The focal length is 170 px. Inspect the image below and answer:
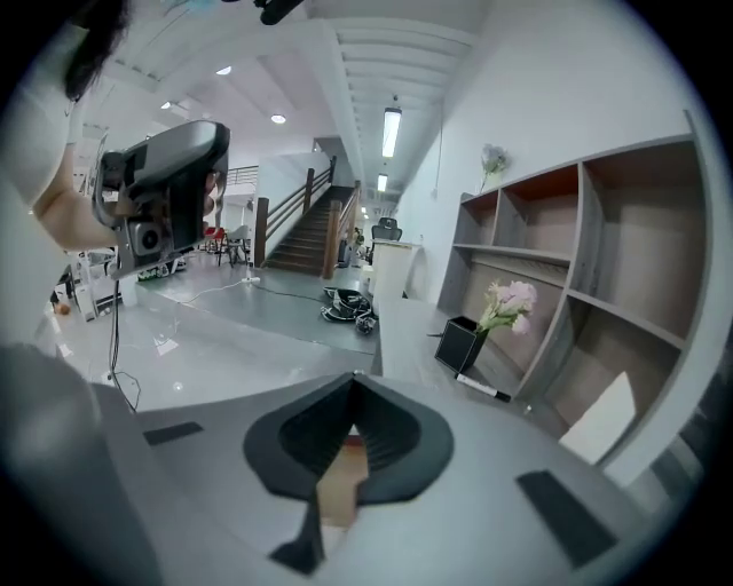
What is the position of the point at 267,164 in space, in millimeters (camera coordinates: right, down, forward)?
(-1657, -2335, 2509)

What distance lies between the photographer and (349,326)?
4.742ft

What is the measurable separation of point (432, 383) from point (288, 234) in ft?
13.010

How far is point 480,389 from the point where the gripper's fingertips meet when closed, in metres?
0.404

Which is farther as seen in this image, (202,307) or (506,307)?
(202,307)

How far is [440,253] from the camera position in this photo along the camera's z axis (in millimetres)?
1312

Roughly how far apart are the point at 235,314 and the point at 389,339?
1.430 m

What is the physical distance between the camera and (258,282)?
7.061 ft

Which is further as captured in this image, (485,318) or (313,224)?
(313,224)

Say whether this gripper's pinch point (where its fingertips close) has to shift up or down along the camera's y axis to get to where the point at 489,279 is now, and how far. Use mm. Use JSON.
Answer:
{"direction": "up", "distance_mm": 106}

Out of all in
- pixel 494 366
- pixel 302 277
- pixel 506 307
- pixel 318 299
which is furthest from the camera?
pixel 302 277

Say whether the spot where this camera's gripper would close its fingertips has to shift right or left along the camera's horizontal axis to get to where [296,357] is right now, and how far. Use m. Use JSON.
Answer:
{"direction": "left", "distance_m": 0.434}

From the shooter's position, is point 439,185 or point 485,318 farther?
point 439,185

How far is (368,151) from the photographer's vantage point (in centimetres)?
277.5

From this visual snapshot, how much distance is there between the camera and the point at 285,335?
1.183 m

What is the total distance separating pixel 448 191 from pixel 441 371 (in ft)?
4.733

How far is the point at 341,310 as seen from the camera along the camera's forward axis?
5.166 feet

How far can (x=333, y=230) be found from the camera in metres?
2.651

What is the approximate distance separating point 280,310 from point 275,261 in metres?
1.806

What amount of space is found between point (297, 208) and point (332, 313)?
335.7cm

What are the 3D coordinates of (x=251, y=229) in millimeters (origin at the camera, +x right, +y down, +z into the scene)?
(-1919, -1127, 2716)

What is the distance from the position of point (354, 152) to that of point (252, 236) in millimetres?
2403

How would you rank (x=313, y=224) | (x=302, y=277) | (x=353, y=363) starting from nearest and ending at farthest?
(x=353, y=363)
(x=302, y=277)
(x=313, y=224)

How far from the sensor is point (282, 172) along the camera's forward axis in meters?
2.982

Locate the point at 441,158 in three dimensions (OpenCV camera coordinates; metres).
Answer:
(0.844, -1.364, 1.402)

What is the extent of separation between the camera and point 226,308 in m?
1.387

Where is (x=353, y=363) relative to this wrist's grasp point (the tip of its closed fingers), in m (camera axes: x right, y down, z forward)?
(-0.029, 0.438, 1.034)
